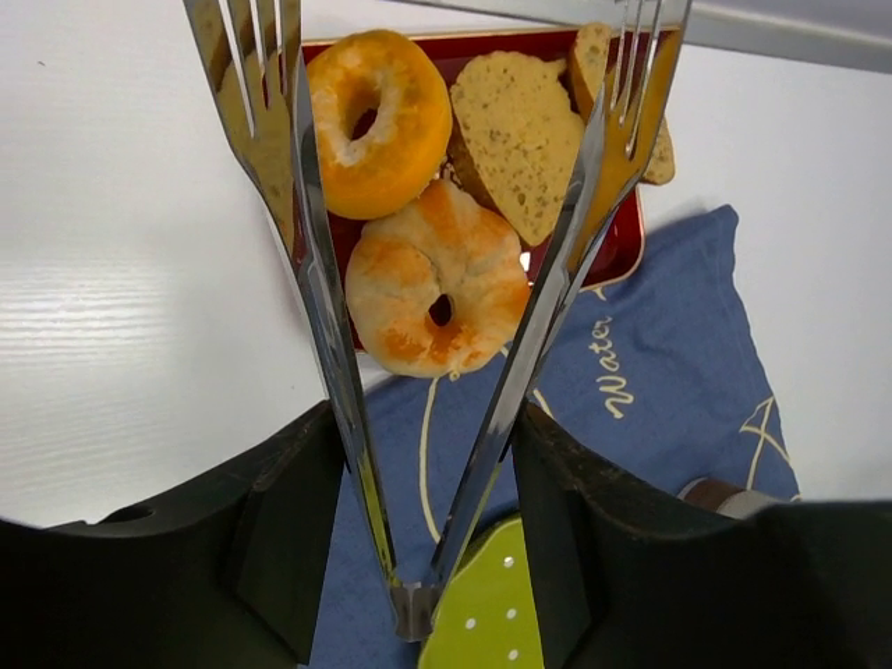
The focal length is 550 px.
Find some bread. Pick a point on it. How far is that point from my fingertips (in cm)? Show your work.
Where the fingertips would meet: pixel (428, 401), depth ≈ 14.9 cm
Bread: pixel (441, 247), depth ≈ 28.2 cm
Forward = object depth - fingertip depth = 28.2 - 14.9 = 13.3 cm
Right of the fingertips ≈ 0.1 cm
Down from the fingertips ≈ -6.5 cm
Straight-line distance = √(forward² + right² + down²) = √(13.3² + 0.1² + (-6.5)²) = 14.8 cm
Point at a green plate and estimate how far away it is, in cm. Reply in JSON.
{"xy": [484, 623], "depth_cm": 37.2}
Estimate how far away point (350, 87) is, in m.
0.270
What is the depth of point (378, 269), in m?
0.278
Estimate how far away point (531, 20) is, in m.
0.342
